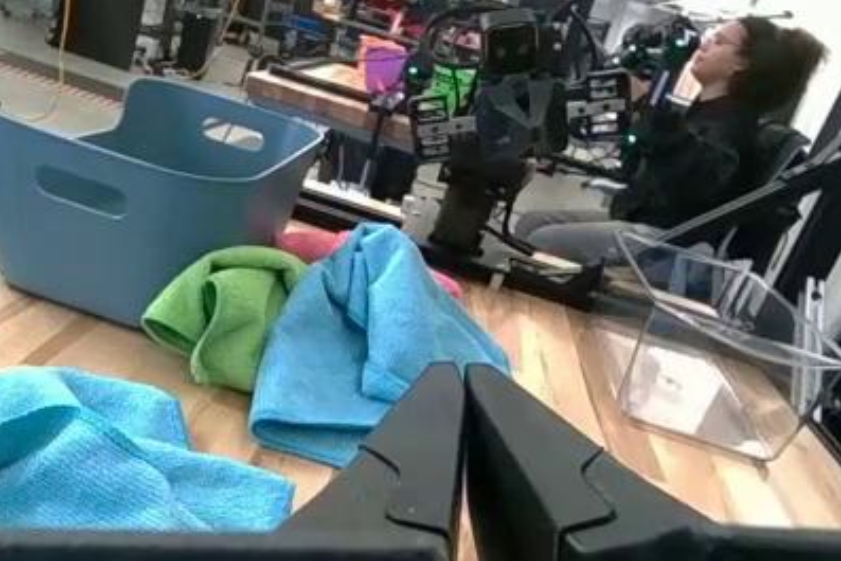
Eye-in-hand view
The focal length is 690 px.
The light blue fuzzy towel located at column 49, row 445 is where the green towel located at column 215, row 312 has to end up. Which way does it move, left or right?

left

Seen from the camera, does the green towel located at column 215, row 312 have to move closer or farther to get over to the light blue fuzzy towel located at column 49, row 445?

closer

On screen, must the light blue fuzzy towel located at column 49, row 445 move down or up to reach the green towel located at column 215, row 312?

up

